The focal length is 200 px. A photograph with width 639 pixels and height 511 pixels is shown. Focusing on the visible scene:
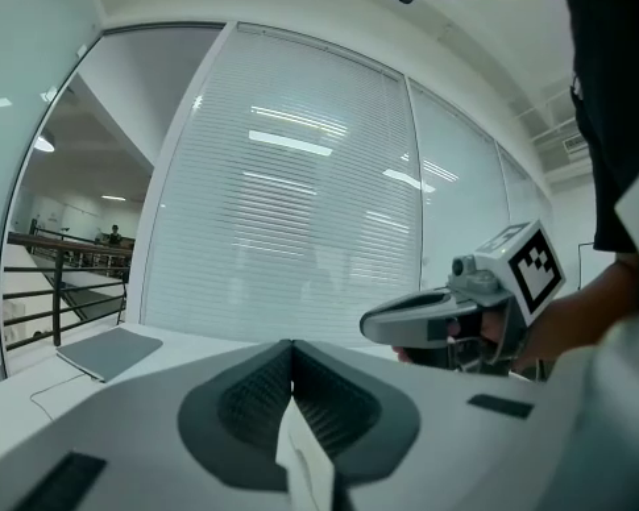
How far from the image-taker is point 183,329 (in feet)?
1.740

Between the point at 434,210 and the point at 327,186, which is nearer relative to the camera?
the point at 327,186

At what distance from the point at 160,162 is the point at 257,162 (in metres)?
0.350

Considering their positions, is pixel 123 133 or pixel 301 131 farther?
pixel 123 133

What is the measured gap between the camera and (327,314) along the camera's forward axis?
2.309 feet

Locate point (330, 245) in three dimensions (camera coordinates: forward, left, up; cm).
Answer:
(71.8, -3.8, 3.5)

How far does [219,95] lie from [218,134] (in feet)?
0.683

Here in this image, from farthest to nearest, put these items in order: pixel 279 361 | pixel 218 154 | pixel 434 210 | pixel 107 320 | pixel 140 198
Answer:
pixel 140 198 → pixel 107 320 → pixel 434 210 → pixel 218 154 → pixel 279 361

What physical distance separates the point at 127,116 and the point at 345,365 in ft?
7.999

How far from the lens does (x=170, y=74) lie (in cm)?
130.5

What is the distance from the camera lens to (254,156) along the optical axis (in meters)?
0.638

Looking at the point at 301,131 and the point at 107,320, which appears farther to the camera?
the point at 107,320

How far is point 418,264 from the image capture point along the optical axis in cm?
85.3

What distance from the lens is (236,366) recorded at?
6.9 centimetres

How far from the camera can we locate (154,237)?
19.97 inches

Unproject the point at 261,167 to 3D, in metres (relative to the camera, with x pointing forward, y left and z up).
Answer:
(0.645, 0.201, 0.313)

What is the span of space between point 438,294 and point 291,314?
0.521m

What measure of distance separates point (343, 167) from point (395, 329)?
2.356ft

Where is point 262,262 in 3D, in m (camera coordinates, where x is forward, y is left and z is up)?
(0.634, 0.185, -0.025)

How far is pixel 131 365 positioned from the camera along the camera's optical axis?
0.260 metres

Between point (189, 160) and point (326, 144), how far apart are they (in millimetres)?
531

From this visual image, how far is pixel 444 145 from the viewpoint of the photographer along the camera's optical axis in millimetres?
1018

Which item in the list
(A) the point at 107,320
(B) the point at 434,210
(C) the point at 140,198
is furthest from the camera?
(C) the point at 140,198
